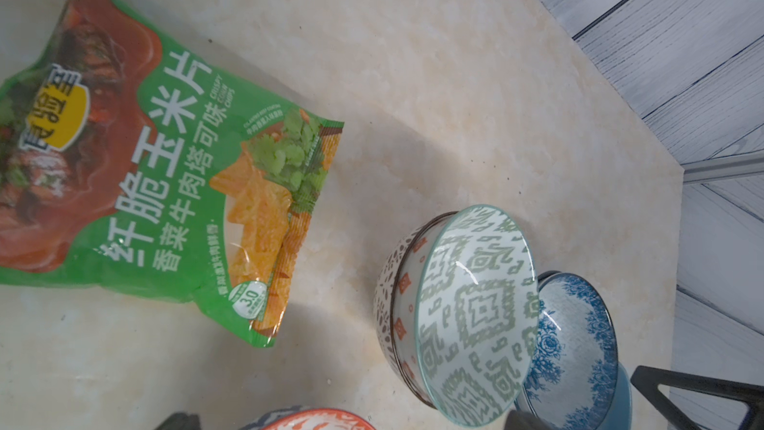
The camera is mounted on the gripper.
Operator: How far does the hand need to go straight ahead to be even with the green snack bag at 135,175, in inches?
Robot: 2.6 in
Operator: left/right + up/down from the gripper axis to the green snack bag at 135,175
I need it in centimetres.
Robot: 8.3 cm to the left; 4.9 cm up
